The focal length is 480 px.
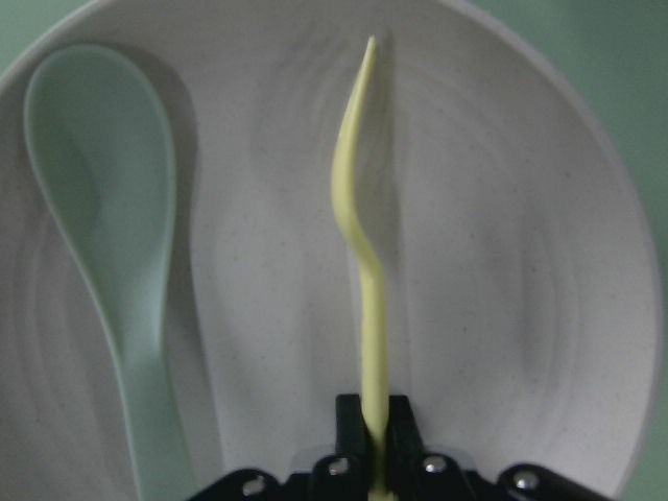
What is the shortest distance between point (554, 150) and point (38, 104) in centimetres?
13.7

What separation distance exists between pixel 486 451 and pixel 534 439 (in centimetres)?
1.5

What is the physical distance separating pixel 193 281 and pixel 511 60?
108 millimetres

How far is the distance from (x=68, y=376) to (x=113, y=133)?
0.255ft

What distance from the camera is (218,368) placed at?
0.505 feet

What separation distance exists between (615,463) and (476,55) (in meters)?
0.114

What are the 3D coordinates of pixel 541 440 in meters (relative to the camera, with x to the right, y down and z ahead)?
(0.061, 0.056, 0.144)

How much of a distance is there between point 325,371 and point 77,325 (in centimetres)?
7.9

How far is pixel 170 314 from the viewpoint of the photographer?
0.152m

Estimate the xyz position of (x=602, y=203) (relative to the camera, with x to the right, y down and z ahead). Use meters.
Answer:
(0.070, -0.013, 0.126)

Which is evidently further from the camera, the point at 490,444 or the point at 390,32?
the point at 490,444

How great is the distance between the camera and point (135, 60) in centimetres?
12.9

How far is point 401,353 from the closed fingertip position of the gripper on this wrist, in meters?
0.029

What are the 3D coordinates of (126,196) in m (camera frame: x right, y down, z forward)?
(-0.062, -0.017, 0.144)

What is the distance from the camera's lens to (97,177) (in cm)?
14.2

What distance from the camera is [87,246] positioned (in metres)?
0.146

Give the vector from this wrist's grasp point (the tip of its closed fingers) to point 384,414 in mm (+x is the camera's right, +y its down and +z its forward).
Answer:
(2, -10, -19)

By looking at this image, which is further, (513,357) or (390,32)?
(513,357)

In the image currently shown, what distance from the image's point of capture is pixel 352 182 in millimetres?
139

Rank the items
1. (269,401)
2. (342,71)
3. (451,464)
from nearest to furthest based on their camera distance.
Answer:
(451,464) → (342,71) → (269,401)

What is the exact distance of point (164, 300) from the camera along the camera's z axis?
0.495ft

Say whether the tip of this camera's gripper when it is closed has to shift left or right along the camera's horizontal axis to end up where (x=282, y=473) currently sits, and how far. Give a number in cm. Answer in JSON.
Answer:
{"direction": "left", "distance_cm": 3.0}

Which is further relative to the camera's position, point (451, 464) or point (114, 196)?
point (114, 196)

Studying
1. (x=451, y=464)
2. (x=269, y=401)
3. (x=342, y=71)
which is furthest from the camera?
(x=269, y=401)

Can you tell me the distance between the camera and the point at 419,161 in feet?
0.461

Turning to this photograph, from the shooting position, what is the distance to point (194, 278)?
0.491 feet
